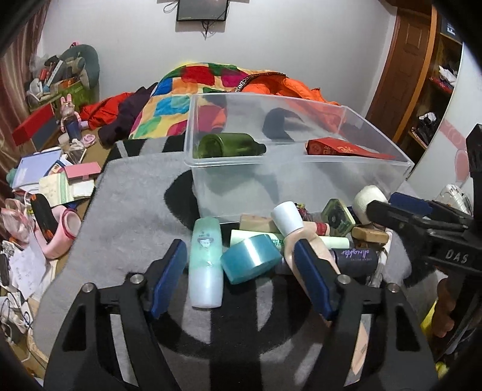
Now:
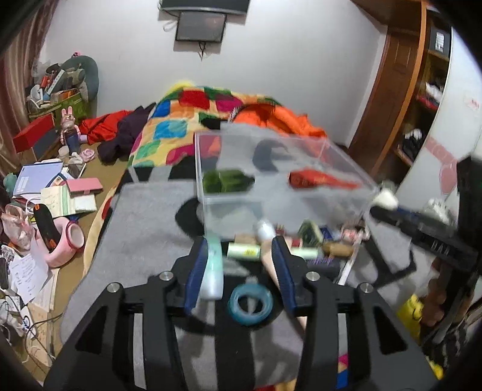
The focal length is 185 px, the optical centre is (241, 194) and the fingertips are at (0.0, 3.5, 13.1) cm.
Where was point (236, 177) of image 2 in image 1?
[242, 143]
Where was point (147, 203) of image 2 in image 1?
[135, 180]
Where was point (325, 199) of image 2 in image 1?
[352, 172]
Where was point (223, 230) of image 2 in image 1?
[224, 208]
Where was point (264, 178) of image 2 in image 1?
[278, 148]
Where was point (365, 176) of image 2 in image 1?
[396, 148]
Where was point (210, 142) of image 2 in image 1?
[214, 114]
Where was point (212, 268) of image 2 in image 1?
[209, 261]
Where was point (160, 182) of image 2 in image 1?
[151, 154]
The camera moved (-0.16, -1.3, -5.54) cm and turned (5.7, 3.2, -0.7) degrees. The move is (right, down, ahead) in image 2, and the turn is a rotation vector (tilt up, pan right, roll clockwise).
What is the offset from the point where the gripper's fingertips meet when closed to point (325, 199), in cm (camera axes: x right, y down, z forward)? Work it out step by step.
Same point in image 1: (352, 172)
Lens distortion: too large to triangulate
Estimated depth ≈ 21.1 cm
Right of the camera ≈ 10.3 cm
Down from the camera ≈ 0.7 cm
From the fingertips = (right, down, depth) - fingertips = (10.3, 0.7, 21.1) - (0.0, 3.5, 13.1) = (10.3, -2.8, 8.0) cm
Is that point where the fingertips would close? no
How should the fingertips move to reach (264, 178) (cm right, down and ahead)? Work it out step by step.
Same point in image 1: (278, 148)
Lens distortion: too large to triangulate
Estimated depth ≈ 33.5 cm
Right of the camera = (x - centre x) · depth / focal length = (264 - 241) · 33.5 / 185 = 4.2 cm
Down from the camera = (y - centre y) · depth / focal length = (178 - 194) · 33.5 / 185 = -2.9 cm
From the fingertips = (right, down, depth) - fingertips = (4.2, -2.9, 33.5) - (0.0, 3.5, 13.1) = (4.2, -6.4, 20.4) cm
Is that point where the fingertips would close? no
